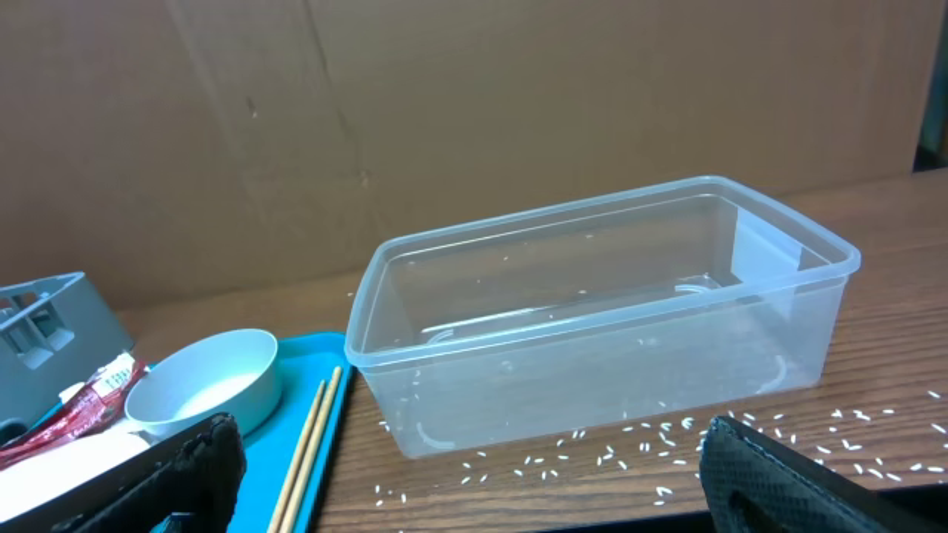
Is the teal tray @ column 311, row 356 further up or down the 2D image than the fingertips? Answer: up
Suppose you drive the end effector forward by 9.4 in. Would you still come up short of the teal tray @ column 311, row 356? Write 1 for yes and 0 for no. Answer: 1
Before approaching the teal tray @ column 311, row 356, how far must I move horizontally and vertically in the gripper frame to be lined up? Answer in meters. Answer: 0.159 m to the left, 0.210 m down
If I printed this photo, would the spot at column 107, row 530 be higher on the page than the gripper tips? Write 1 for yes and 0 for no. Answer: 0
